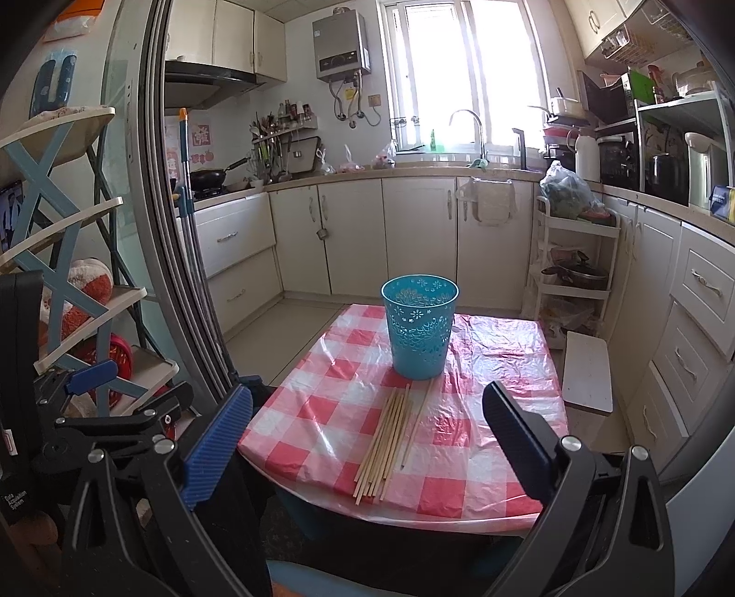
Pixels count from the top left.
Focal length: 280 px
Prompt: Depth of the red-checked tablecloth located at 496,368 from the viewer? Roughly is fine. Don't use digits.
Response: Twenty inches

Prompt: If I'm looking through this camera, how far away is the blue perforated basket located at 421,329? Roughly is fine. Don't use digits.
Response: Seventeen inches

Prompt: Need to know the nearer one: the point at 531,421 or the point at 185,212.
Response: The point at 531,421

